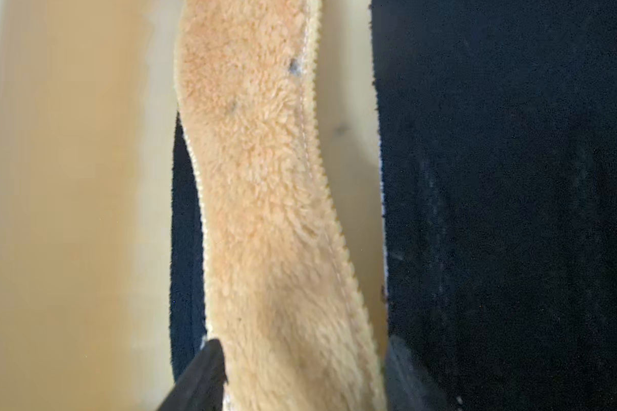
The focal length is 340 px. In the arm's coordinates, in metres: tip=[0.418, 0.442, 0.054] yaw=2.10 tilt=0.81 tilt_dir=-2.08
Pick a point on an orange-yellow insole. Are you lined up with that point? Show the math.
Orange-yellow insole: at (257, 145)
Where the gripper would land, going straight down: (306, 358)
Error right in the image ≈ -0.021 m
Error up in the image ≈ 0.062 m
Image right, in the arm's axes = (cos(yaw), sin(yaw)) = (cos(2.10), sin(2.10)) = (-0.505, 0.863)
Image up, in the arm's axes = (-sin(yaw), cos(yaw)) = (-0.863, -0.505)
Move = error right * image right + error up * image up = -0.021 * (-0.505, 0.863) + 0.062 * (-0.863, -0.505) = (-0.043, -0.049) m
New position = tip + move = (0.418, 0.442) + (-0.043, -0.049) = (0.375, 0.393) m
Length of the move = sqrt((-0.043)^2 + (-0.049)^2) = 0.065 m
Lined up (within 0.02 m)? 0.065 >= 0.02, so no
